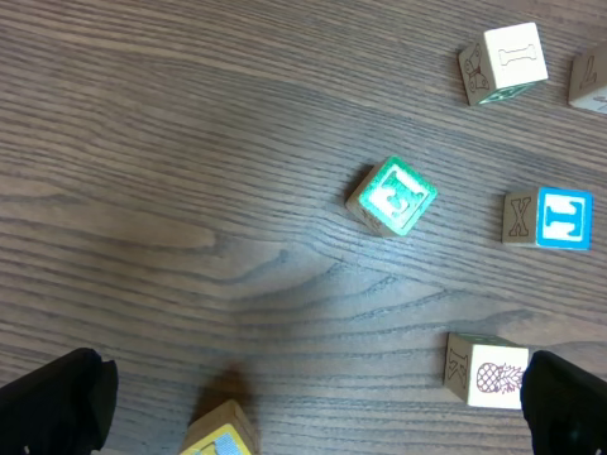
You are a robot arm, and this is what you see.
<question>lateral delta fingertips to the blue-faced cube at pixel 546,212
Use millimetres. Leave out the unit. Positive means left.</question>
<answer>-125</answer>
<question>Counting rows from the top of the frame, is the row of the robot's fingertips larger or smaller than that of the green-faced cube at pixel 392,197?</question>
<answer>larger</answer>
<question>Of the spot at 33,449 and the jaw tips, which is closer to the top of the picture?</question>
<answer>the jaw tips</answer>
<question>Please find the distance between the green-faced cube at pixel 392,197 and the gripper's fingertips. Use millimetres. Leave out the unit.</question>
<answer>125</answer>
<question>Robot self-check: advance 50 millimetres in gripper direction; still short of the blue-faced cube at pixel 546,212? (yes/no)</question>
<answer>yes</answer>
